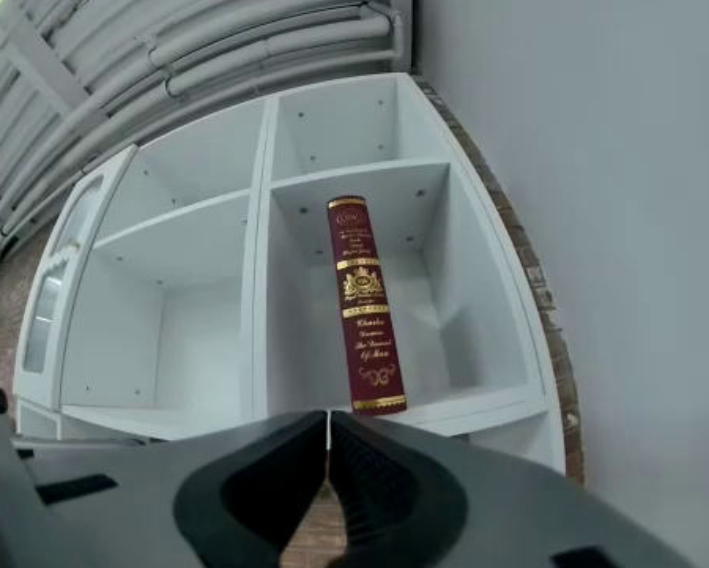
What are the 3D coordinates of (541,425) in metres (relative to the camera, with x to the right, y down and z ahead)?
(0.194, 0.140, 0.188)

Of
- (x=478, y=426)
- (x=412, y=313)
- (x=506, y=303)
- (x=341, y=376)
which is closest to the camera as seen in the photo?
(x=478, y=426)

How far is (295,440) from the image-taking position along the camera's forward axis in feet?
0.271

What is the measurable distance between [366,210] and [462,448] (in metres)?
0.241

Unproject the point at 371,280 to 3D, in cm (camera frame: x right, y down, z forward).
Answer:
(1.6, -0.4, 22.2)

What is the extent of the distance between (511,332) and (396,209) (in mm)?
257

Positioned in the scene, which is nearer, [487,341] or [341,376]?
[487,341]

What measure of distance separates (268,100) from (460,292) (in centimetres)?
54.8

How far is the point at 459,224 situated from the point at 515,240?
0.405 m

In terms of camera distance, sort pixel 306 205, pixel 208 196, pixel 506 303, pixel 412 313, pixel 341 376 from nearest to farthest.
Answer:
pixel 506 303, pixel 306 205, pixel 341 376, pixel 412 313, pixel 208 196

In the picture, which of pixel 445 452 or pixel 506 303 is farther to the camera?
pixel 506 303

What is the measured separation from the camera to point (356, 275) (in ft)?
0.728

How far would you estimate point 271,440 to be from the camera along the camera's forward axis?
7.4 centimetres

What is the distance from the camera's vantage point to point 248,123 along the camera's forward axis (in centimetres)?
48.1

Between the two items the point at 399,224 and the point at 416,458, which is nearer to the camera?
the point at 416,458

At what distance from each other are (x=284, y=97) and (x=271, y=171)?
265 millimetres

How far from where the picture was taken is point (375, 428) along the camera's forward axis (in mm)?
90

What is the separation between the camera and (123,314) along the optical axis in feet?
1.270

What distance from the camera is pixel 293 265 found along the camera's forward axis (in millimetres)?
379

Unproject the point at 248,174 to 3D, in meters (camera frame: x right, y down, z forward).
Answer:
(-0.296, -0.315, 0.608)

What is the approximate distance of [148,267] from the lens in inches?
16.71

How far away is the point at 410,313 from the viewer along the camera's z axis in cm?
47.2

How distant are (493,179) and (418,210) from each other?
49.5 cm
